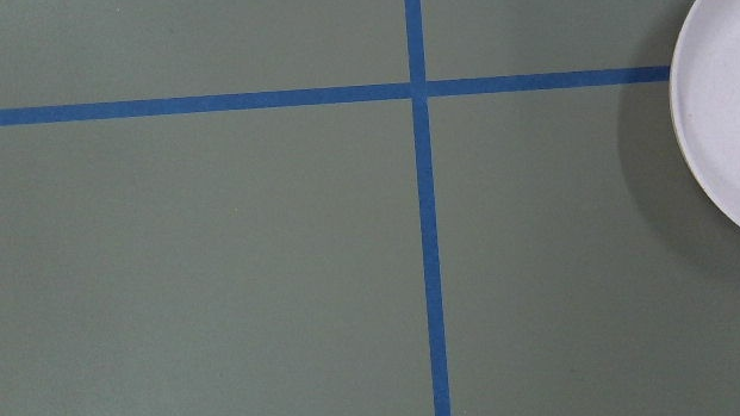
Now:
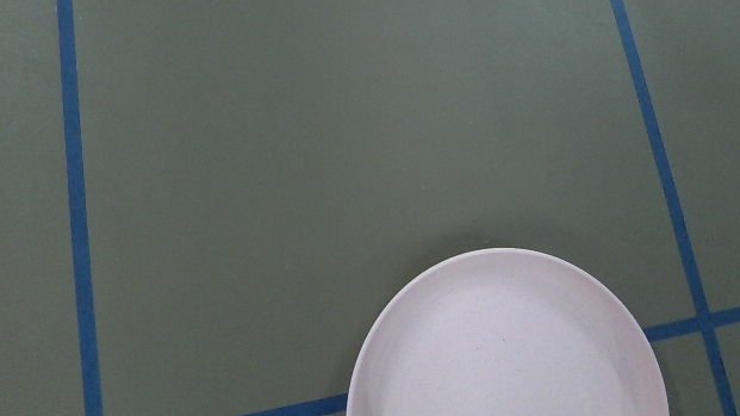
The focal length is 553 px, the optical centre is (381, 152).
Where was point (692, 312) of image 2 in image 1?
out of view
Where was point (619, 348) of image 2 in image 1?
out of view
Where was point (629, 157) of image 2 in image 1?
out of view
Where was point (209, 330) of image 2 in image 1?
out of view
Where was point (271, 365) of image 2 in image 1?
[579, 31]
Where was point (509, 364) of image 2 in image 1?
out of view
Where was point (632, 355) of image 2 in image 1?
out of view
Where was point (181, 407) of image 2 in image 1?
[494, 58]
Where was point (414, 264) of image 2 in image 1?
out of view
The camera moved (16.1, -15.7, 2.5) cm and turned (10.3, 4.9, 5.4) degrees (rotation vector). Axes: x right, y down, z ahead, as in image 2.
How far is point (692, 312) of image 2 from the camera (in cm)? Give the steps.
Match in image 1: out of view, so can't triangulate
Estimated depth ≈ 38.7 cm
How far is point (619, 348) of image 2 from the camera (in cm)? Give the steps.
Match in image 1: out of view, so can't triangulate
Estimated depth ≈ 36.4 cm
